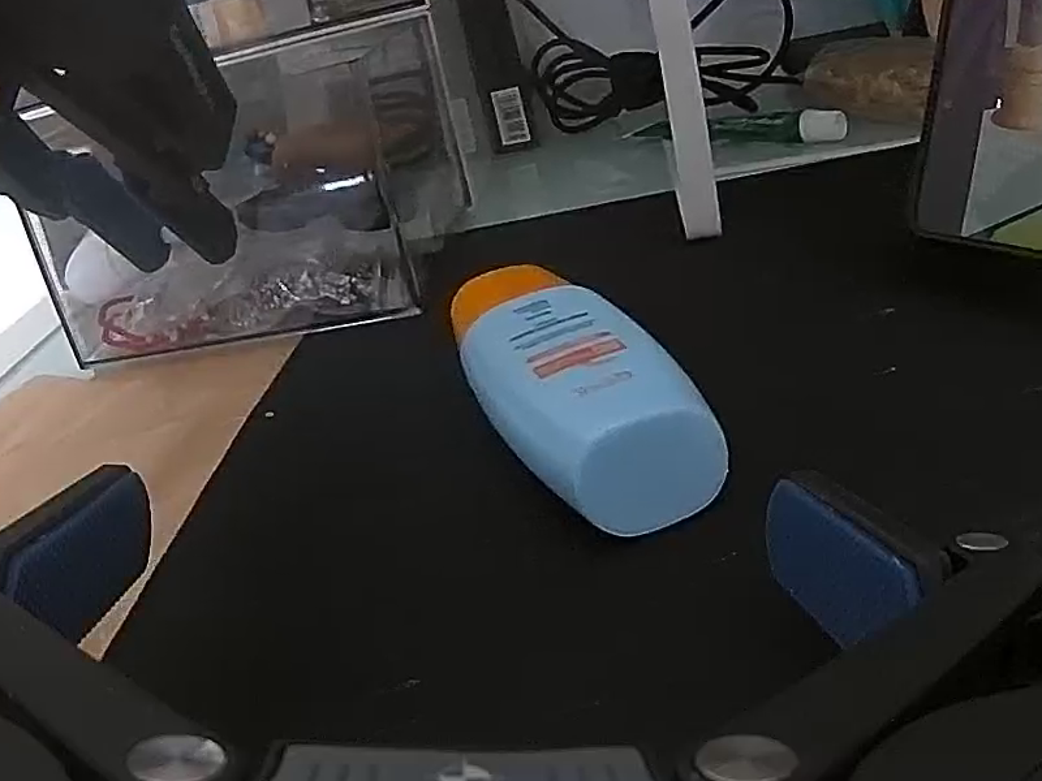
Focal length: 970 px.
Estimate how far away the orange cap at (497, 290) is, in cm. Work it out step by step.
Real size ≈ 2.9 cm
Opposite edges: (451, 316), (542, 267)
Size in pixels = √((542 − 451)² + (316 − 267)²) = 103 px
Distance = focal length × real size ÷ size in pixels = 970 × 2.9 ÷ 103 = 27.3 cm
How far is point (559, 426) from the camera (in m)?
0.191
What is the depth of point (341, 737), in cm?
15.0
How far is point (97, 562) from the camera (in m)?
0.111
